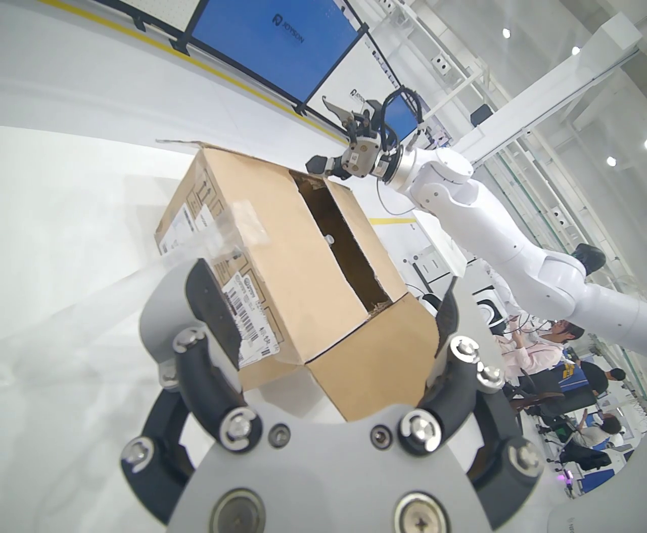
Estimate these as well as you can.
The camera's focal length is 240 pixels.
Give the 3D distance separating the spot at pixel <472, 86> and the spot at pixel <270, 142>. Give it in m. 4.935 m
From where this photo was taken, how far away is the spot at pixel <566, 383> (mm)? 2486 mm
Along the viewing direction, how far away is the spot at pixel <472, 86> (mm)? 4648 mm
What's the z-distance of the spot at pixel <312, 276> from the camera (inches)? 10.0 in
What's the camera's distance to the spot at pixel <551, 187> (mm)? 4981 mm
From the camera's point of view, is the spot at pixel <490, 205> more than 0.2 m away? yep
